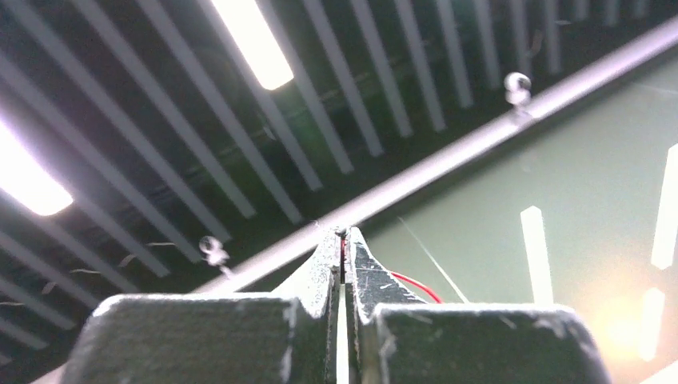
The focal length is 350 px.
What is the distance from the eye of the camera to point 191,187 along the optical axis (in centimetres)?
120.3

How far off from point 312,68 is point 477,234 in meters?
0.750

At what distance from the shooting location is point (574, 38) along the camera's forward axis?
1336mm

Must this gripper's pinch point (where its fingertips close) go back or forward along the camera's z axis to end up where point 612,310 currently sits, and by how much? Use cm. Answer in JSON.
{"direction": "forward", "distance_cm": 59.8}

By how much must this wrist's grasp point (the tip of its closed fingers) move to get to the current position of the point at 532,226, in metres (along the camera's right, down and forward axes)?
(0.516, 0.074, 0.797)

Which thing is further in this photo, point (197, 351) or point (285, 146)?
point (285, 146)

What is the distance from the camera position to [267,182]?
1.254m

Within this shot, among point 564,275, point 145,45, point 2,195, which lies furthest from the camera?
point 2,195

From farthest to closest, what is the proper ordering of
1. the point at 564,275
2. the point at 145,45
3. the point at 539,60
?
the point at 539,60 → the point at 145,45 → the point at 564,275

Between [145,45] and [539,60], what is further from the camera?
[539,60]

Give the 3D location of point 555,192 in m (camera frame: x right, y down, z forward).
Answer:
(0.605, 0.001, 0.985)

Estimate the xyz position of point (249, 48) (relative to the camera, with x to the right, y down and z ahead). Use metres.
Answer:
(-0.293, -0.440, 1.055)

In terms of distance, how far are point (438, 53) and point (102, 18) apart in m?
1.056

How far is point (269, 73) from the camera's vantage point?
1.104 m

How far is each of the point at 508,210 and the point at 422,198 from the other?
0.263 metres

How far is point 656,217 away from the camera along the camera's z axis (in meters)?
0.845

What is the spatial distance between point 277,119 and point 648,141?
112.2 centimetres

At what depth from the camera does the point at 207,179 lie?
3.954 ft

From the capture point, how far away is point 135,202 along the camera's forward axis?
3.730 ft

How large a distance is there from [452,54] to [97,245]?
1.427m

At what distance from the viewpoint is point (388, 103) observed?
49.90 inches

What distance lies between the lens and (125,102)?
1048 mm

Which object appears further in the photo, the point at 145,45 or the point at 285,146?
the point at 285,146

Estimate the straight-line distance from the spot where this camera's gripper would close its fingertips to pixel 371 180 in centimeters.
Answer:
114.7

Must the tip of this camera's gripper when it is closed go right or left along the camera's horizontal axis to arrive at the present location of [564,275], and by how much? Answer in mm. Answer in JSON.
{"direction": "right", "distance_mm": 534}

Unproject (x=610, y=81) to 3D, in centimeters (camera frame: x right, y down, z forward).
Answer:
(92.7, -38.6, 119.0)

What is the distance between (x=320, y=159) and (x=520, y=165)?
677mm
